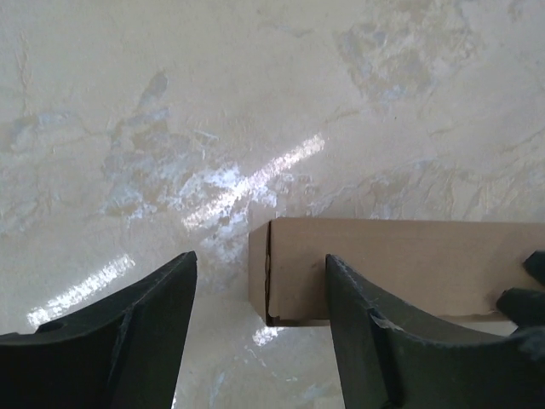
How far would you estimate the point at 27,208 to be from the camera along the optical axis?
0.23 meters

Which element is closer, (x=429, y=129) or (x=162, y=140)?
(x=162, y=140)

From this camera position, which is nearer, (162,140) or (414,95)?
(162,140)

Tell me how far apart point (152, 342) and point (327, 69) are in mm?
255

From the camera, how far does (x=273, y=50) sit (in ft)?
0.90

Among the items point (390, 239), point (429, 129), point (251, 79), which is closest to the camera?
point (390, 239)

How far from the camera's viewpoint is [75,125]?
9.45 inches

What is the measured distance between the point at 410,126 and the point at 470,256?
151mm

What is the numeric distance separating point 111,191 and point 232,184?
86 mm

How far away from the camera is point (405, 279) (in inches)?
6.41

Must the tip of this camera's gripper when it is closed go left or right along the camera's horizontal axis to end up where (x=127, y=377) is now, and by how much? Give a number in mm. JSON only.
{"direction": "left", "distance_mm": 28}

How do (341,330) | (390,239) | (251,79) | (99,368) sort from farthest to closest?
(251,79) > (390,239) > (341,330) > (99,368)

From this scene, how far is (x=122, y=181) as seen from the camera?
24.0cm

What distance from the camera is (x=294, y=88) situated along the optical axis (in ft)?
0.90

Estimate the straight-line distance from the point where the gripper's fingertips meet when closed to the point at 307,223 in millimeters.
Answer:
33

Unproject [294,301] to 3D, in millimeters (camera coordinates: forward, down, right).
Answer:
(153, 43, 7)

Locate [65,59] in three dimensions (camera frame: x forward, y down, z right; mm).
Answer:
(245, -111, -159)

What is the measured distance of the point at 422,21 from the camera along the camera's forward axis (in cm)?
30.6

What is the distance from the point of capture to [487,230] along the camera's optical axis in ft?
0.59

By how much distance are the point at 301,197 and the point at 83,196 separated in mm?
160

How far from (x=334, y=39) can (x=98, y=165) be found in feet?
0.72

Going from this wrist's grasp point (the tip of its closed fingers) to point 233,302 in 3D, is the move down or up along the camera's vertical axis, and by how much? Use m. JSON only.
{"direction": "down", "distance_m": 0.045}

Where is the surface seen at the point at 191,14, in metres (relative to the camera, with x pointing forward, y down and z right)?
(0.267, -0.156, -0.071)

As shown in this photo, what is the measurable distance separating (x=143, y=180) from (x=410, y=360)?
0.746ft

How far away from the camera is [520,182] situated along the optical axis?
300 mm

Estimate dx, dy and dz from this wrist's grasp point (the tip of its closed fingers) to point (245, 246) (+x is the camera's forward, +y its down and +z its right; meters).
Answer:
(0.101, 0.005, -0.016)

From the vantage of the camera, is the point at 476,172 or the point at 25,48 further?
the point at 476,172
